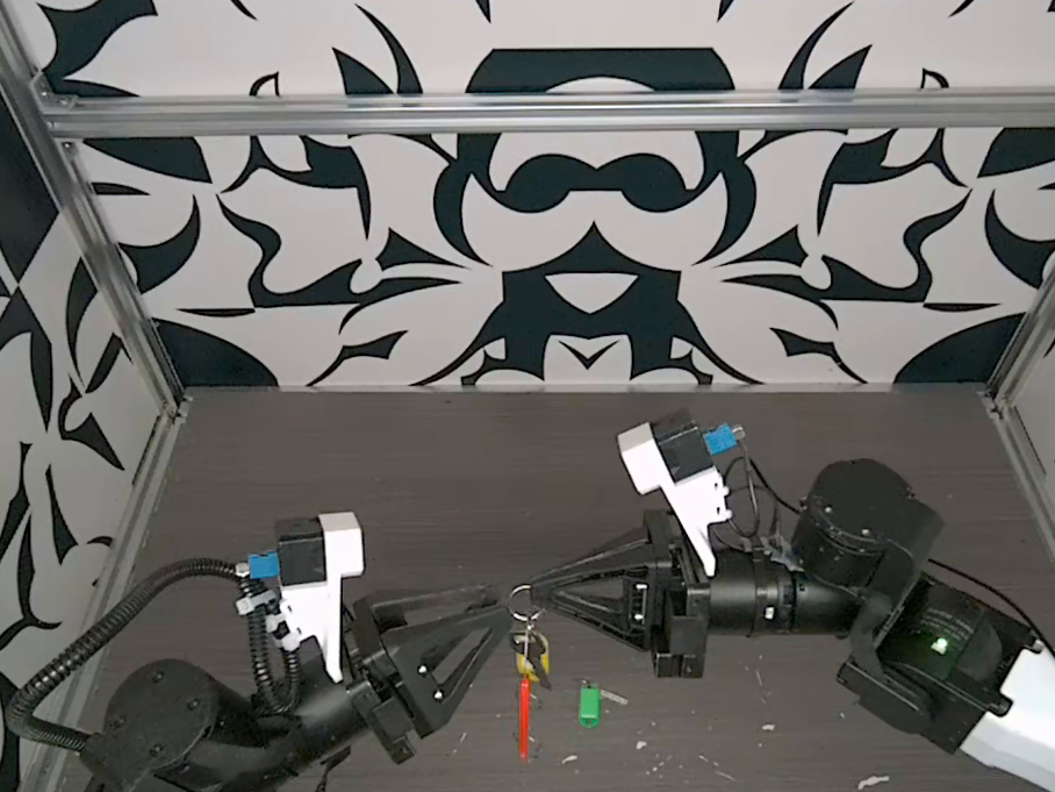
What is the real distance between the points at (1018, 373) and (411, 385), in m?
0.852
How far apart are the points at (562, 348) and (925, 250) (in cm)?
48.4
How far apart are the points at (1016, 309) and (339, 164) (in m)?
0.886
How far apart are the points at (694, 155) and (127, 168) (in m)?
0.656
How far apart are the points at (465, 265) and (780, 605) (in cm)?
74.6
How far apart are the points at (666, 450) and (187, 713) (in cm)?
28.6
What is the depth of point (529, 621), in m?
0.548
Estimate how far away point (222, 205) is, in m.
1.057
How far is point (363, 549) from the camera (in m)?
0.508
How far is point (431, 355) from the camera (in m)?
1.233
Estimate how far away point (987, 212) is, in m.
1.071
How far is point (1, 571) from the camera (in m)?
0.912
